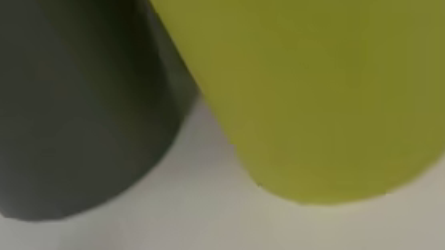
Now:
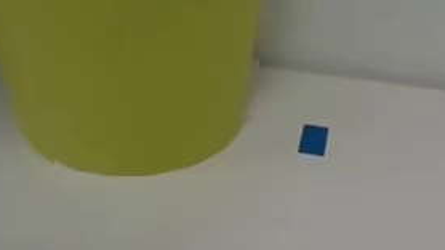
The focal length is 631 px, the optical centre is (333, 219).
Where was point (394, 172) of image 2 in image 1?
out of view
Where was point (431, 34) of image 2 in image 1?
out of view
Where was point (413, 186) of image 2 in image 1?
out of view
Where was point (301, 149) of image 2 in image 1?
out of view
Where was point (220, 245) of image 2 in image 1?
out of view
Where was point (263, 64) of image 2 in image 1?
out of view
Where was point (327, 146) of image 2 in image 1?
out of view
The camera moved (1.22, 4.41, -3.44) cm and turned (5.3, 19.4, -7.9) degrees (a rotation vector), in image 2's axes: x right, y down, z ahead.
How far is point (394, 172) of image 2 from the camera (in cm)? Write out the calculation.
Same point in image 1: out of view, so can't triangulate
Estimated depth ≈ 44.2 cm
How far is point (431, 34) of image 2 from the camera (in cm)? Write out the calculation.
Same point in image 1: out of view, so can't triangulate
Estimated depth ≈ 52.2 cm
